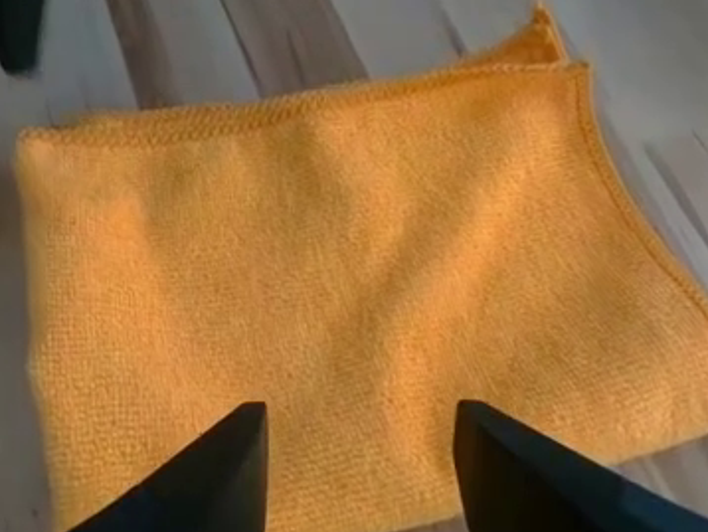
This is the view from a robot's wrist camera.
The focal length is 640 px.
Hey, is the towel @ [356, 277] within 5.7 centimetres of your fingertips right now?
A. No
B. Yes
A
